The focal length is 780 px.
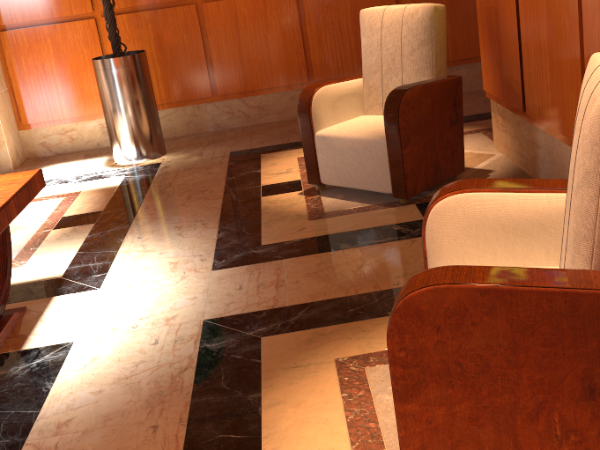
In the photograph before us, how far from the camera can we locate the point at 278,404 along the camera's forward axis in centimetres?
243

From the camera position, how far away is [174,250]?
3.90 meters

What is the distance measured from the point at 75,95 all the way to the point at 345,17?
2284 mm

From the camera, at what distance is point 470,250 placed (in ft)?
7.41

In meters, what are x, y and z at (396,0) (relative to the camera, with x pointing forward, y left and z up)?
(6.26, -0.79, 1.84)

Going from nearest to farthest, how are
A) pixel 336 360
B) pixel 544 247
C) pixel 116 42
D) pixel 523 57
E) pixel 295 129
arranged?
pixel 544 247, pixel 336 360, pixel 523 57, pixel 116 42, pixel 295 129

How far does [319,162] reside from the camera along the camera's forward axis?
14.3ft

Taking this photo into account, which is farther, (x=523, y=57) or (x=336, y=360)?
(x=523, y=57)

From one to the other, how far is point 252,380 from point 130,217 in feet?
7.14

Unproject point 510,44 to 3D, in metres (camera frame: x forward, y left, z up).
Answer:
(3.99, -1.10, 0.94)

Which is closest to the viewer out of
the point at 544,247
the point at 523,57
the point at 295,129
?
the point at 544,247

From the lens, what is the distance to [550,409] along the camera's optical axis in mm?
1689

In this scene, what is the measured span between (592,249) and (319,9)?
495 cm

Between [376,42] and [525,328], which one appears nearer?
[525,328]

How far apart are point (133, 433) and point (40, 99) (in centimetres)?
457

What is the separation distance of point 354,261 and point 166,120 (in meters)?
3.53

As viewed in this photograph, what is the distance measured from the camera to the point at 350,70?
6411mm

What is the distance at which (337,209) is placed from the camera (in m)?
4.12

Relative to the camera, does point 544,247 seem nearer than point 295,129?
Yes

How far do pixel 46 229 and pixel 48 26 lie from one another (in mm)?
2327

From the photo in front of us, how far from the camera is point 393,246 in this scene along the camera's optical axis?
3511mm

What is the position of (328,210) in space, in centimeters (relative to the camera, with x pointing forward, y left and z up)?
(412, -15, 8)

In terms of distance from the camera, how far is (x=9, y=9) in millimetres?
6130
